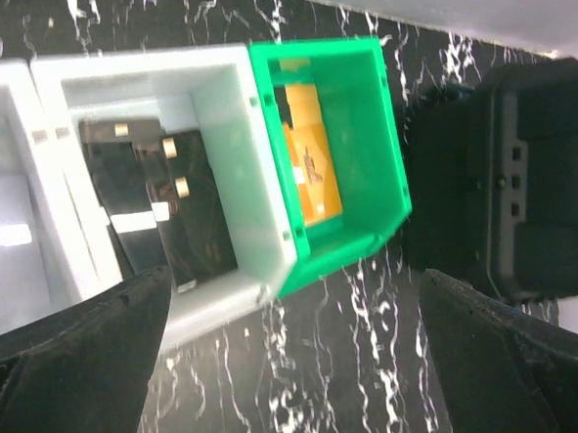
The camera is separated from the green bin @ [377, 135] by 0.348 m.
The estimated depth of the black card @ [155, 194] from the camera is 0.304 m.
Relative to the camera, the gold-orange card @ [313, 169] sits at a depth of 0.384 m.
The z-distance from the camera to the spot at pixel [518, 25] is 0.523 m.
